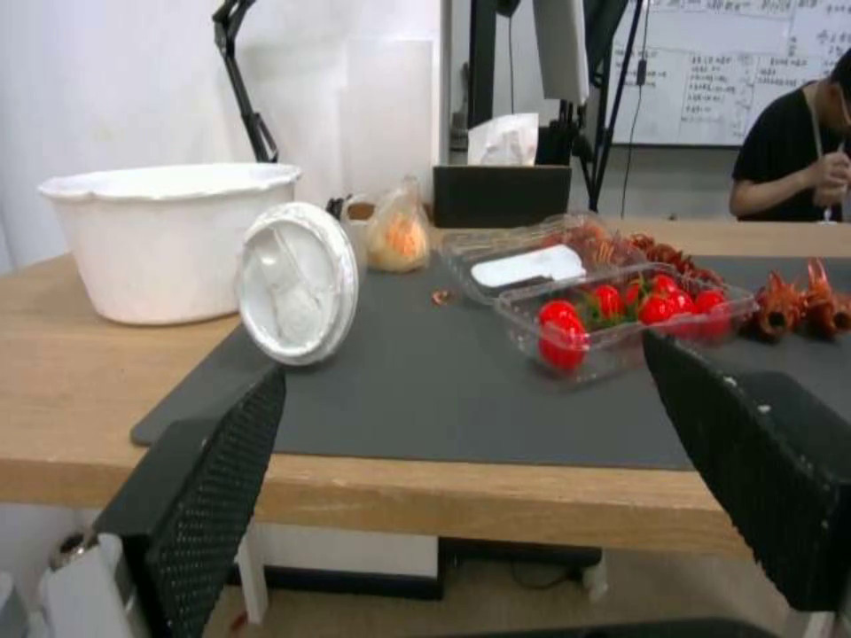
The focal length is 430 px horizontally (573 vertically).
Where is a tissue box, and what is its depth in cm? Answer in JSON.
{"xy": [474, 196], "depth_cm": 72.8}
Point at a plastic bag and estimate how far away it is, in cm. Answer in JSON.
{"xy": [397, 231], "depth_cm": 50.4}
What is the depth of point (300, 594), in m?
1.15
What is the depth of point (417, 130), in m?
0.78
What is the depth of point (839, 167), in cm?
152.4
